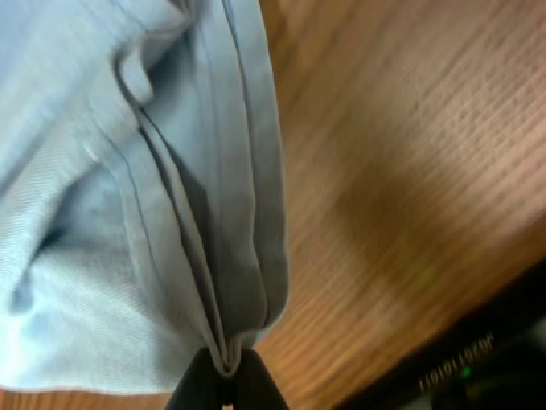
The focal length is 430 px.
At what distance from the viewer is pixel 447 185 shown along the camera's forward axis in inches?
7.36

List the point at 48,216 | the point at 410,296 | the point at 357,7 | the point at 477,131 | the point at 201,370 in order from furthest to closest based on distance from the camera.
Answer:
the point at 410,296 → the point at 48,216 → the point at 477,131 → the point at 357,7 → the point at 201,370

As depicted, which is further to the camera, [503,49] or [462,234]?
[462,234]

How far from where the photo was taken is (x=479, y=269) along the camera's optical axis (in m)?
0.204

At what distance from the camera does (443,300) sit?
0.693 feet

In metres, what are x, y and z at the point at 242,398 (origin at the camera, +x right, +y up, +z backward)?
(-0.005, -0.031, -0.068)

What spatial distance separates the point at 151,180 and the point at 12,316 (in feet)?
0.396

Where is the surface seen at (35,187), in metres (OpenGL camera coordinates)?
(-0.111, 0.008, -0.189)

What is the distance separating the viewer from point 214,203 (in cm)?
18.7

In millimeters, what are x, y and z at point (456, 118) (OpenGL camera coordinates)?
(69, 33, -172)

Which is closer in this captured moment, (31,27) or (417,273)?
(31,27)

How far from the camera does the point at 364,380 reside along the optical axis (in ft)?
0.747

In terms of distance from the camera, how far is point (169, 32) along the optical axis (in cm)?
15.5

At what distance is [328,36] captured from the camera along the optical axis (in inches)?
6.14

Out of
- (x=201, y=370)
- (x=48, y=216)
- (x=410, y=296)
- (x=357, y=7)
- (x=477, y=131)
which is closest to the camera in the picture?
(x=201, y=370)

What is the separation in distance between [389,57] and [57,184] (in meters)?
0.151

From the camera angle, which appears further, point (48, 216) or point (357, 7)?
point (48, 216)

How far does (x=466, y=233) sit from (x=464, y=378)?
64 millimetres

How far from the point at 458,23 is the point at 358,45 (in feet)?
0.108

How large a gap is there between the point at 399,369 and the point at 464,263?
0.194 feet

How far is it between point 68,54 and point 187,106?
49 mm

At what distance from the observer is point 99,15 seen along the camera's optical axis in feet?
0.497

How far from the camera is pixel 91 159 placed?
0.183 meters
